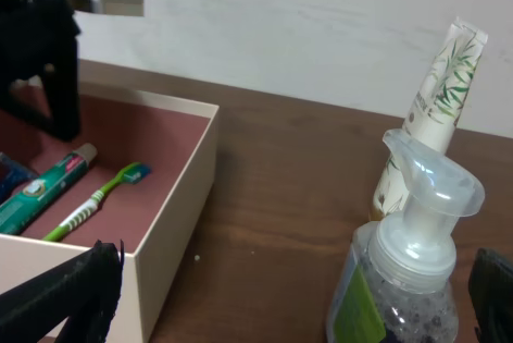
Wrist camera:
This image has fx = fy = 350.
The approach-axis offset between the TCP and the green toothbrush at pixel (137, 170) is 9.9 in.
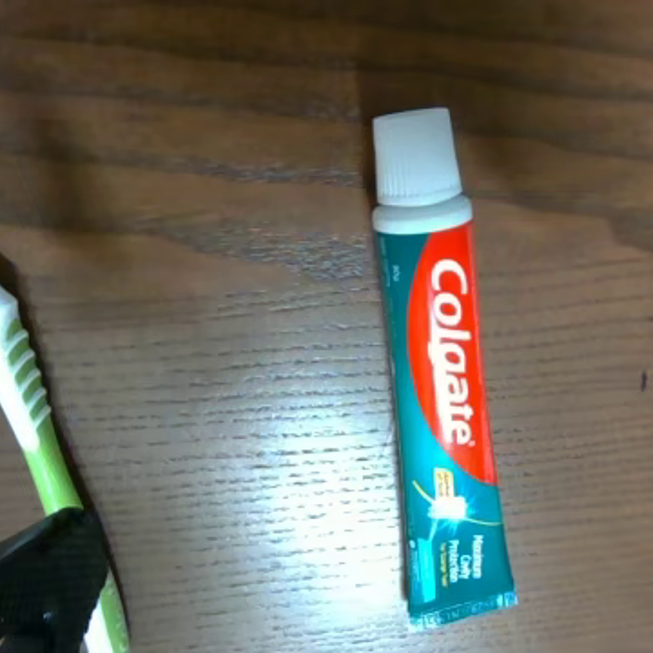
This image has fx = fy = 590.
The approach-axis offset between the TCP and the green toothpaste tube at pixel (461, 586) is 1.9 in.
